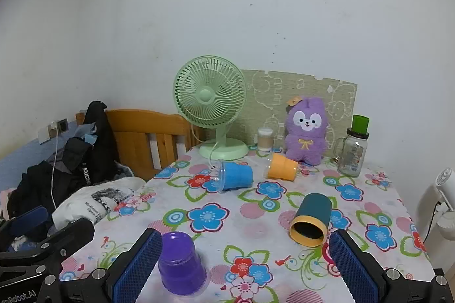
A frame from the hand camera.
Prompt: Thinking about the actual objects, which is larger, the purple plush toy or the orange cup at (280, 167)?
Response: purple plush toy

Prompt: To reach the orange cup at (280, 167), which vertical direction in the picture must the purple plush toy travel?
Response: down

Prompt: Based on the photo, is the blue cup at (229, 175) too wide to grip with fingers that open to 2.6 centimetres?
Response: yes

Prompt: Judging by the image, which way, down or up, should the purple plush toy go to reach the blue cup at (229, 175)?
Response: down

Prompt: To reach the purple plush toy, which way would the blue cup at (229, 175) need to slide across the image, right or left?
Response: right

